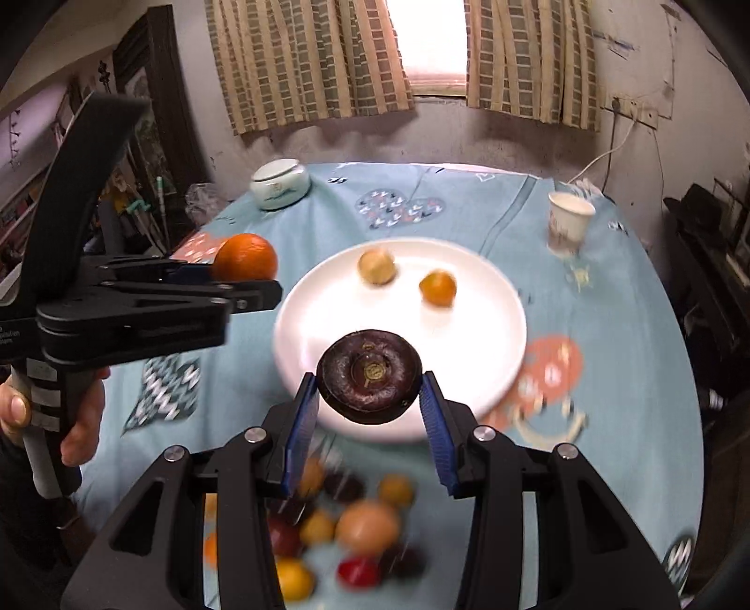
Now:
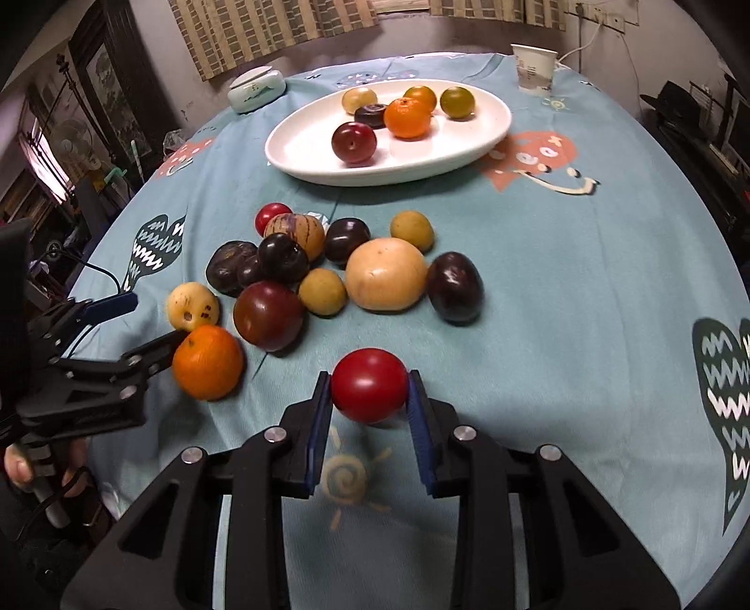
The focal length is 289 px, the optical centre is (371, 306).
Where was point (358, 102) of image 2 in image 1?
[374, 272]
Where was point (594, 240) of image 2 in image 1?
hidden
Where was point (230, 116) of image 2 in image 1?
[251, 208]
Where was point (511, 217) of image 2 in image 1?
hidden
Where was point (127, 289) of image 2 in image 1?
[142, 418]
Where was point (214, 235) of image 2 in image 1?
[226, 411]
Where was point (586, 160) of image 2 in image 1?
[587, 384]
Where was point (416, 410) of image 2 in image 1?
on the gripper
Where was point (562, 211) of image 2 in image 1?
hidden
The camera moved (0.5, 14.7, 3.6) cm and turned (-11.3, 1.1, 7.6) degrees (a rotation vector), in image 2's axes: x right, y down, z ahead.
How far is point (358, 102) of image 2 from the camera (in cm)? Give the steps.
Match in image 1: (374, 272)
Lens distortion: too large to triangulate
Estimated depth: about 29.2 cm
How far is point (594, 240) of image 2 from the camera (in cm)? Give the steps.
Match in image 1: hidden, so can't triangulate
Estimated depth: about 15.2 cm
